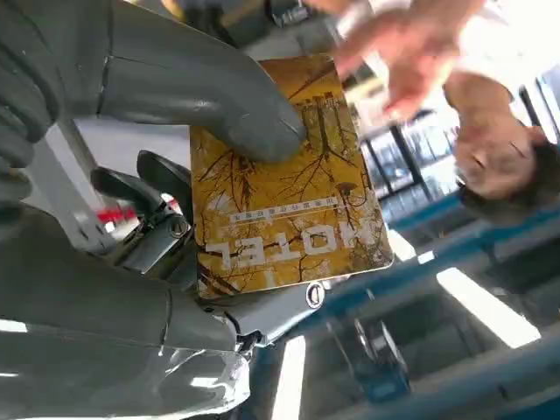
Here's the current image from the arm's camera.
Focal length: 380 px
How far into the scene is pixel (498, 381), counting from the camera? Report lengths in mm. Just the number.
2107

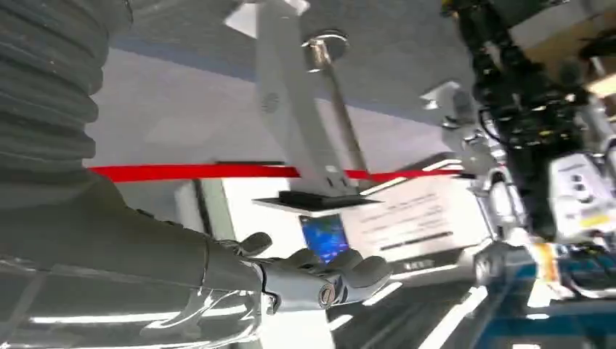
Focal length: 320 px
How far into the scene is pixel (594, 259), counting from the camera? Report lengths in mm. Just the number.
1381

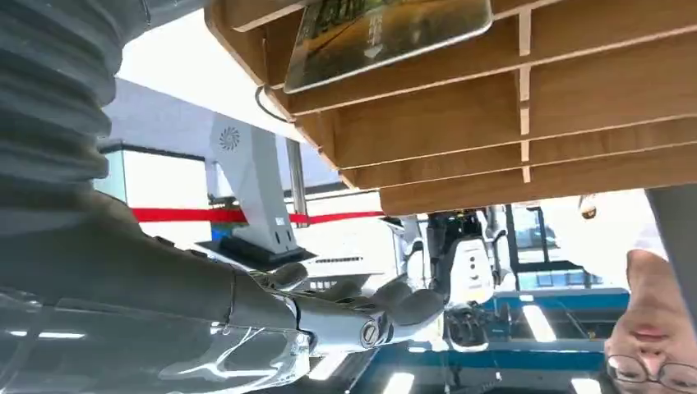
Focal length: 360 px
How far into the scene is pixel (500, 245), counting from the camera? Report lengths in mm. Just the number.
2072

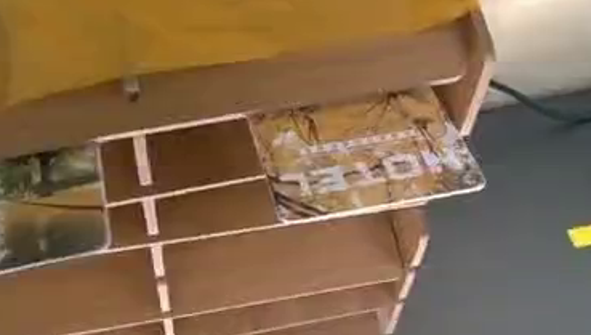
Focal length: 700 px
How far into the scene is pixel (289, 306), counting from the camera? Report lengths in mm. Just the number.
307

